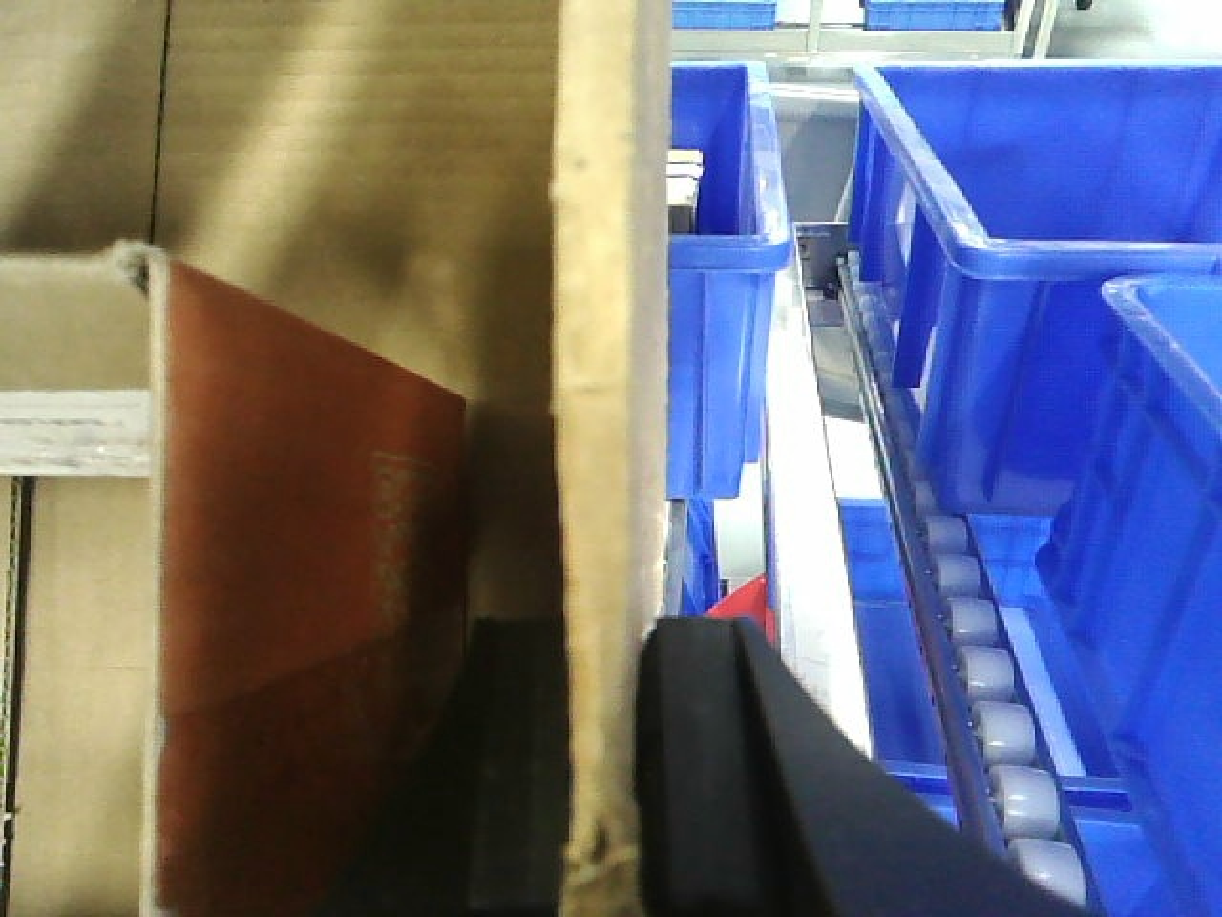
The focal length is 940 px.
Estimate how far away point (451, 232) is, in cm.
27.2
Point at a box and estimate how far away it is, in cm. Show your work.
Position in the image: (1131, 558)
Edge pixels: (1129, 279), (1129, 786)
Size in the image = 786 - 279 = 507 px
Real size ≈ 23.1 cm
Depth = focal length * real size / size in the image = 940 * 23.1 / 507 = 42.8 cm
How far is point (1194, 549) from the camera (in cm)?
37.1
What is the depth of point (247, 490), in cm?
12.8
